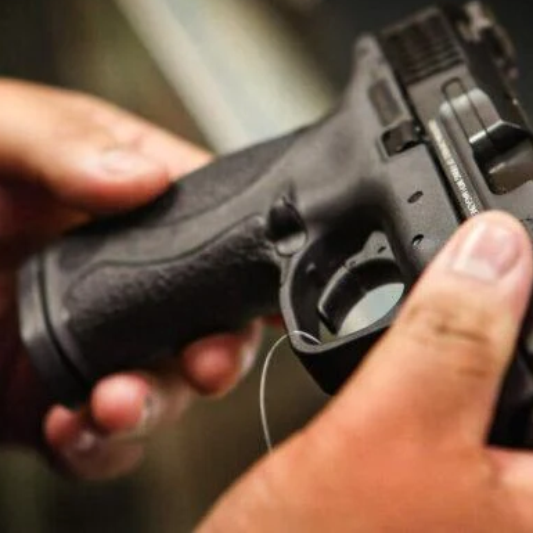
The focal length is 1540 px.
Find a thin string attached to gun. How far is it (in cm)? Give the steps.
Position in the image: (265, 381)
Edge pixels: (267, 450), (291, 331)
Size in pixels = sqrt((291 - 267)^2 + (450 - 331)^2) = 121 px
Physical size: about 3.5 cm
Distance from the camera = focal length * physical size / size in pixels = 1540 * 3.5 / 121 = 44.5 cm
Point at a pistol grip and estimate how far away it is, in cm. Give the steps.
Position in the image: (158, 274)
Edge pixels: (31, 355), (294, 141)
Size in pixels = sqrt((294 - 31)^2 + (355 - 141)^2) = 339 px
Physical size: about 9.5 cm
Distance from the camera = focal length * physical size / size in pixels = 1540 * 9.5 / 339 = 43.2 cm
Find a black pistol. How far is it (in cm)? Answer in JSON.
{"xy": [363, 240], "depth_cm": 41.5}
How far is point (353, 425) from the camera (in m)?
0.342
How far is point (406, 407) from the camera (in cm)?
34.0
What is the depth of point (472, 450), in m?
0.340
